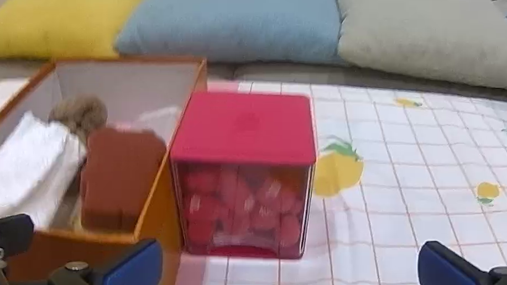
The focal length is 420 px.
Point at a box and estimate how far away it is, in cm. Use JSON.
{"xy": [244, 151], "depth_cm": 33.4}
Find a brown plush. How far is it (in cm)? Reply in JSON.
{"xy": [81, 114], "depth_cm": 41.8}
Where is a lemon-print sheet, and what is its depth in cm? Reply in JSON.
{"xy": [409, 168], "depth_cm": 52.4}
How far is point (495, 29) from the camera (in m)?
0.755
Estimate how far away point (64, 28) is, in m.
0.701
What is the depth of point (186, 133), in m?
0.348
